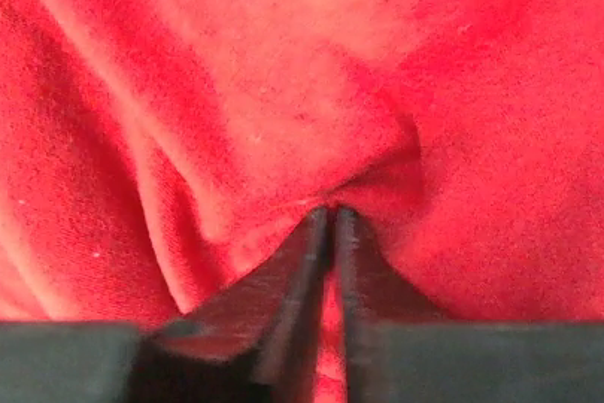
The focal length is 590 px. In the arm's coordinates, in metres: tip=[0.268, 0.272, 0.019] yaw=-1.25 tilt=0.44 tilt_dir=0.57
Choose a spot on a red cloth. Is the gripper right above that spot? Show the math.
Red cloth: at (512, 26)
Where the gripper would land: (332, 221)
Error right in the picture ≈ 0.039 m
Error up in the picture ≈ 0.051 m
Picture right, in the arm's axes = (cos(yaw), sin(yaw)) = (cos(-1.25), sin(-1.25)) = (0.315, -0.949)
Picture up, in the arm's axes = (-sin(yaw), cos(yaw)) = (0.949, 0.315)
Move = error right × picture right + error up × picture up = 0.039 × (0.315, -0.949) + 0.051 × (0.949, 0.315) = (0.061, -0.021) m
Goal = tip + move = (0.268, 0.272) + (0.061, -0.021) = (0.329, 0.251) m
Distance to move = √(0.061² + (-0.021)²) = 0.065 m
Lined up (within 0.02 m)? 0.065 ≥ 0.02, so no
